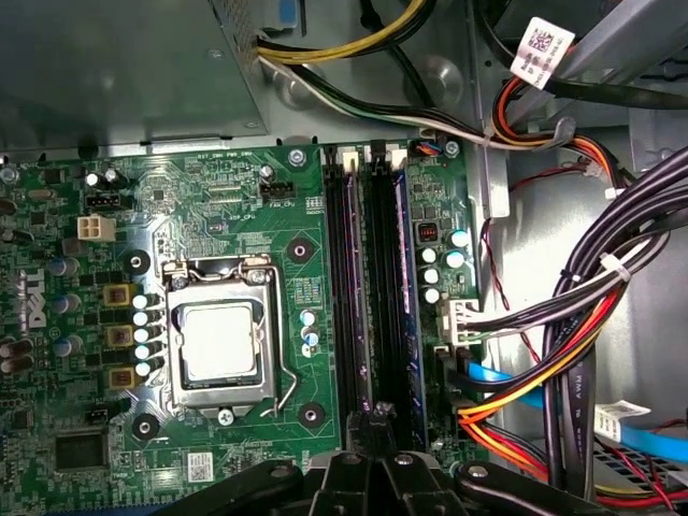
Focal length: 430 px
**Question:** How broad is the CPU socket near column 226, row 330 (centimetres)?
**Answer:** Roughly 5.0 centimetres.

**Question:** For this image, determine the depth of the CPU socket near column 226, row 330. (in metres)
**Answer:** Roughly 0.189 metres.

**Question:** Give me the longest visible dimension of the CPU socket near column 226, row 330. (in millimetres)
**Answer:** Roughly 71 millimetres.

